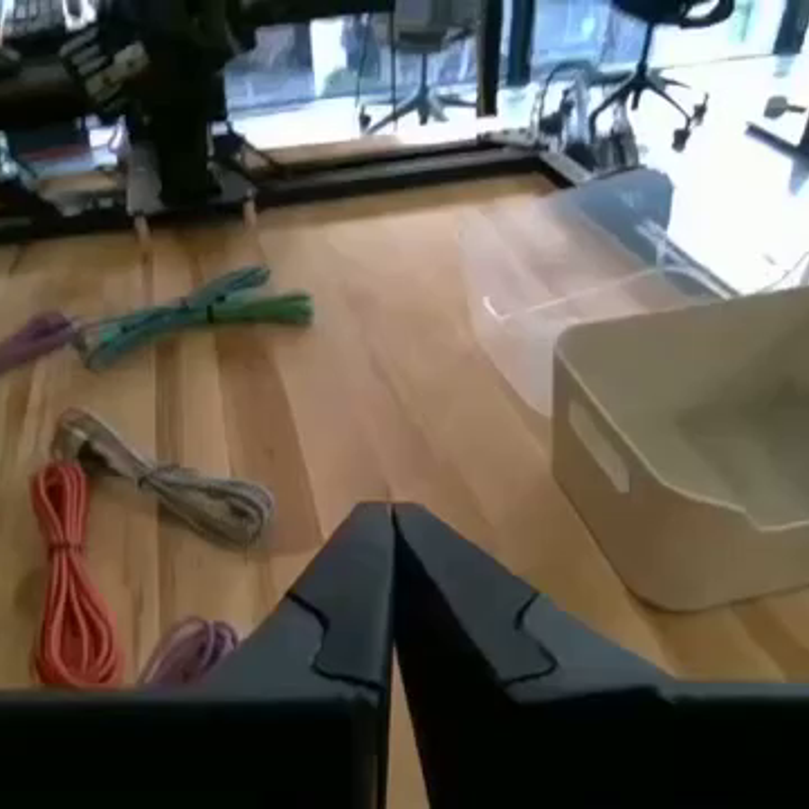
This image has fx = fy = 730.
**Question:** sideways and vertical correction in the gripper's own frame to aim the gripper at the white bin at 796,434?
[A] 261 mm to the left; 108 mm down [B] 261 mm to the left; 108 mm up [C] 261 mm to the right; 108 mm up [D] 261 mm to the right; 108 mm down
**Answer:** D

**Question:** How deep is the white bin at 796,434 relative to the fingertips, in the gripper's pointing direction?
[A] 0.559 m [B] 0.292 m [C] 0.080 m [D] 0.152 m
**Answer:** B

